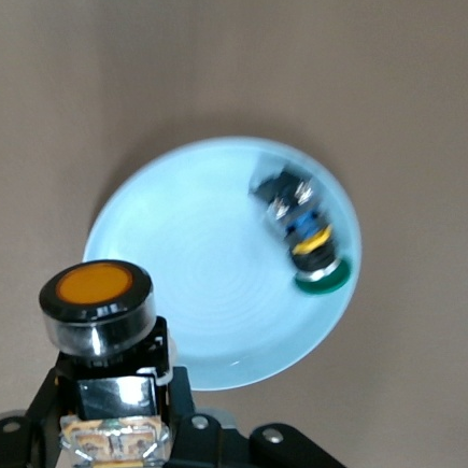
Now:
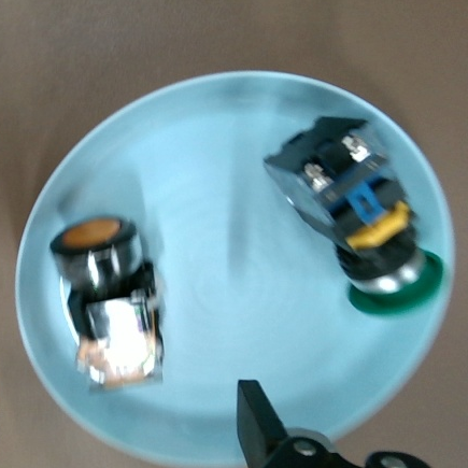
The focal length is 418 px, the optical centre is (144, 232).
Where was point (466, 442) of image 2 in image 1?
[365, 383]
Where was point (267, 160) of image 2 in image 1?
[250, 192]
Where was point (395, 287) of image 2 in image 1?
[323, 277]
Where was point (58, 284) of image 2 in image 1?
hidden
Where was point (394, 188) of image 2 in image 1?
[324, 217]
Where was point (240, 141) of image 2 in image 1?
[234, 178]
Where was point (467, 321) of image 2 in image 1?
[371, 301]
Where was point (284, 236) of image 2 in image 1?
[257, 239]
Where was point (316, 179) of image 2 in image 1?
[280, 208]
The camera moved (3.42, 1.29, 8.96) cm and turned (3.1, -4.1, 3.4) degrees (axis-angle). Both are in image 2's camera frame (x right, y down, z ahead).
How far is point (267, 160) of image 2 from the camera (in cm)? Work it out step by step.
Match in image 1: (250, 192)
Lens distortion: small
Without the rotation = (250, 192) rotated by (-3.1, 4.1, -3.4) degrees = (280, 207)
Disparity in y = 207 - 160 = 47 px
Pixels from centre = 207 - 232 = -25 px
Depth = (focal length × move down - pixels from centre × move ahead) / disparity = (418 × 1.29 - (-25) × 8.96) / 47 = (539.22 - (-224)) / 47 = 763.22 / 47 = 16.2 cm
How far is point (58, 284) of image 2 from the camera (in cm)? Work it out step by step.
Match in image 1: hidden, so can't triangulate
Depth ≈ 18.4 cm
